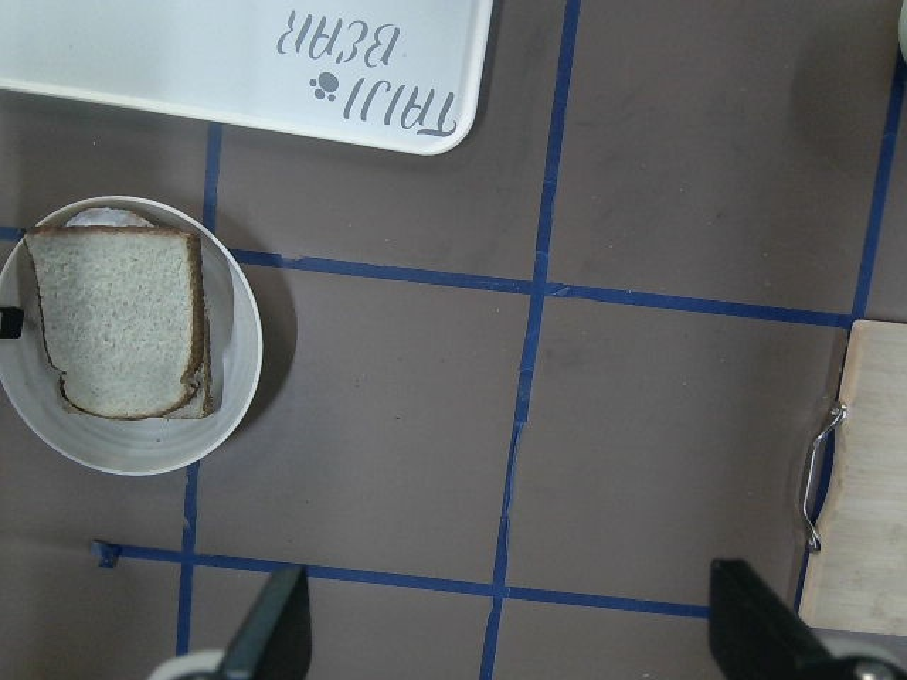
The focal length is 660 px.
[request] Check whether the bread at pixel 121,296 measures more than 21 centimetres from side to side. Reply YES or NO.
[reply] NO
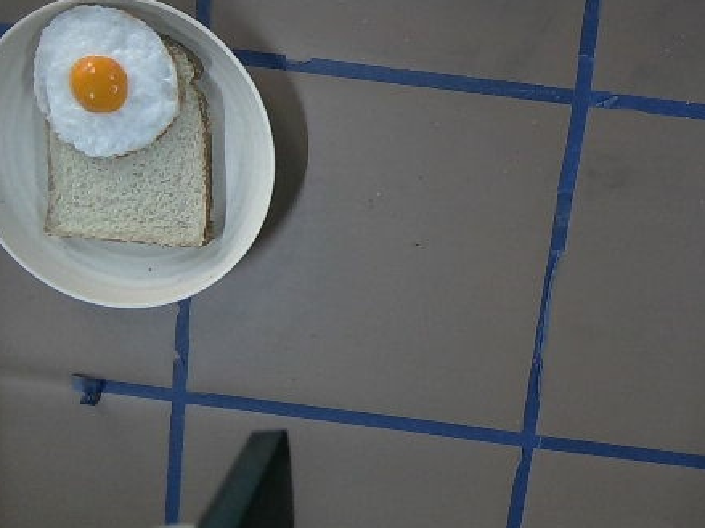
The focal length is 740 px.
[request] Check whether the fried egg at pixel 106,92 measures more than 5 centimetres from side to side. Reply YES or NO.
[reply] YES
